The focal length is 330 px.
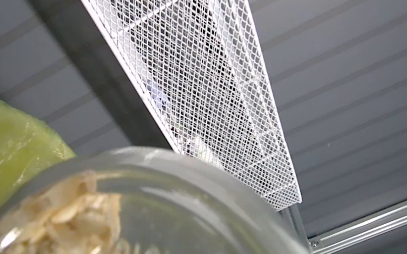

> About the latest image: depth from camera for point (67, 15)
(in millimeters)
345
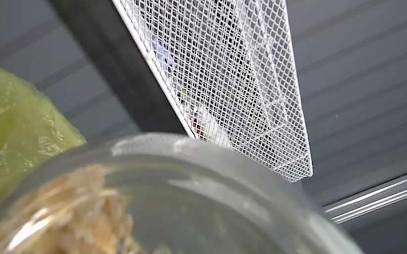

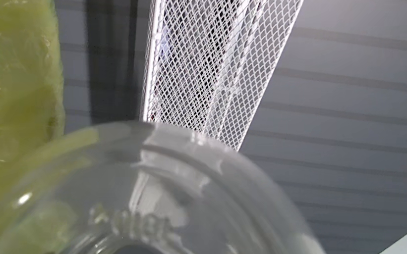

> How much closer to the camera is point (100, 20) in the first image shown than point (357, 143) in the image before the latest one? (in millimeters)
421
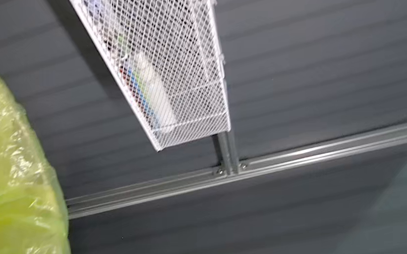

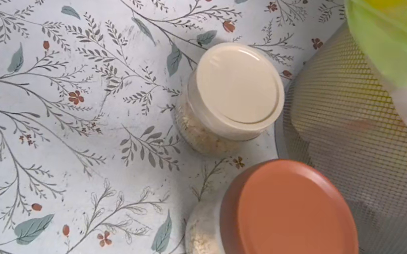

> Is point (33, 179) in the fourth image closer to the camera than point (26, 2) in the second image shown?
Yep
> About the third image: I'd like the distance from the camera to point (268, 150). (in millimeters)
570
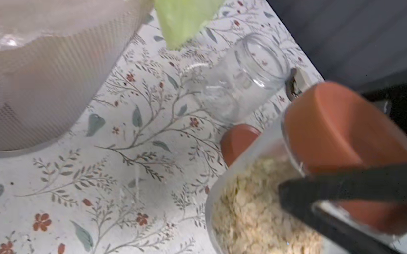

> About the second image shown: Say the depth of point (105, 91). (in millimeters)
414
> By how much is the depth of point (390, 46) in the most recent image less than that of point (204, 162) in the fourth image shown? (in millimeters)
116
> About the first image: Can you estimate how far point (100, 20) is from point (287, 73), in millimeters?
315
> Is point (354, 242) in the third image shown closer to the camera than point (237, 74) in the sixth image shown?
Nope
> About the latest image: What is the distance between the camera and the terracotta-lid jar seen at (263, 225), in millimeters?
194
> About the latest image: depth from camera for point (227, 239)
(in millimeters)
205
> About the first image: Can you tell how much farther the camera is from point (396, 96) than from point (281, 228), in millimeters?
491
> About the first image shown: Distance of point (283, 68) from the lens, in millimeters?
475
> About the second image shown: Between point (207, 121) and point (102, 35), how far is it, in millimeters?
153
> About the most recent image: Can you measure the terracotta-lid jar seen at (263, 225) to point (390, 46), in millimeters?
645
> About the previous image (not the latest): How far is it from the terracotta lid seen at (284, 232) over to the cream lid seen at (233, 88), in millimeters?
117
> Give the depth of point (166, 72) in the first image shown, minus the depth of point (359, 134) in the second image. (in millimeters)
-239
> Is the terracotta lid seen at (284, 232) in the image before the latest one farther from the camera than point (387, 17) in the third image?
Nope
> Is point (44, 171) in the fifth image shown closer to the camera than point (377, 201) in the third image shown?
Yep
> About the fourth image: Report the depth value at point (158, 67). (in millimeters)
432
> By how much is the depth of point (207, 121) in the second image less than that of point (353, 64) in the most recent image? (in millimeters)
363
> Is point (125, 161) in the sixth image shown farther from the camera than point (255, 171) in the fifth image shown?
Yep
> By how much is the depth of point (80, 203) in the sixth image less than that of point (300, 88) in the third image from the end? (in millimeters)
322
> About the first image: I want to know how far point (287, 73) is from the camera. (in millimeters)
484
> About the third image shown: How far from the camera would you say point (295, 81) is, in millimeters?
475
